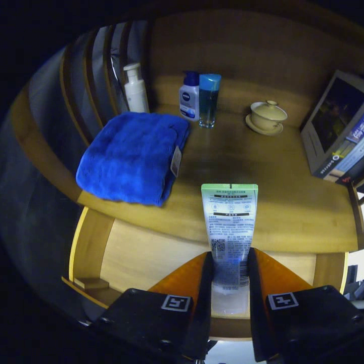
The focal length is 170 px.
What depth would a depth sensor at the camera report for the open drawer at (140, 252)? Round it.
About 13 inches
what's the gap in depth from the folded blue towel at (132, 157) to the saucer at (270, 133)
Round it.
About 2 inches
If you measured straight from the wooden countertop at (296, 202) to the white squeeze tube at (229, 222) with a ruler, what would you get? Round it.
About 8 inches
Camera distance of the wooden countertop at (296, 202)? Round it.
About 9 inches
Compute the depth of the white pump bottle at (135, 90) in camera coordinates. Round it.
About 12 inches
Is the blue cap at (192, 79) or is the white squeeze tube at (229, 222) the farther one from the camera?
The blue cap
